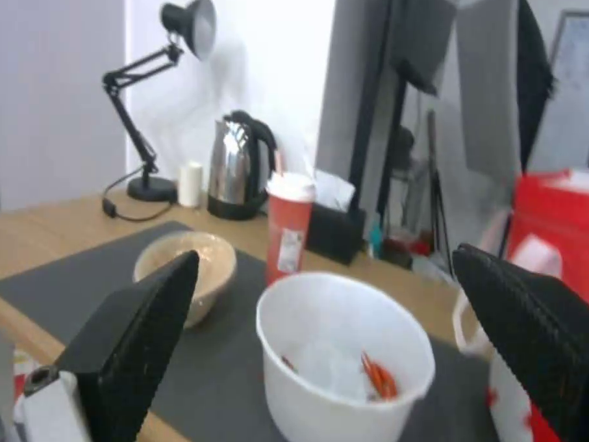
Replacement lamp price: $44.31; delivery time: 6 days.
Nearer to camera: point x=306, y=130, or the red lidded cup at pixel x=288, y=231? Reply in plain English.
Should be the red lidded cup at pixel x=288, y=231.
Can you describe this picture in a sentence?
Two dark gripper fingers frame a wooden desk with a dark mat, on which there are bowls, a red cup with a straw, a kettle and a black desk lamp.
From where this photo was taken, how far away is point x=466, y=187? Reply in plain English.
3036mm from the camera.
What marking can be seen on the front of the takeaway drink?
A pale rectangular label
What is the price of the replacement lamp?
The replacement lamp costs $44.31.
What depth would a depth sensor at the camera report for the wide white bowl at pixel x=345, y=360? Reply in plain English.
Depth: 511mm.
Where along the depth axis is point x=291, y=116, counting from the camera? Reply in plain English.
968mm from the camera.
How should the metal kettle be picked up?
Grip it by its black handle and keep it upright in case there is liquid inside.
